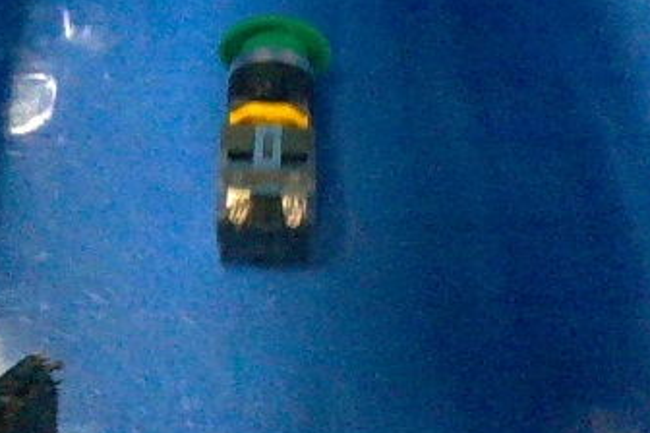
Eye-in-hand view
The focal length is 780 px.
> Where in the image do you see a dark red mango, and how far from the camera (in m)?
not in the image
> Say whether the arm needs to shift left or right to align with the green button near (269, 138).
left
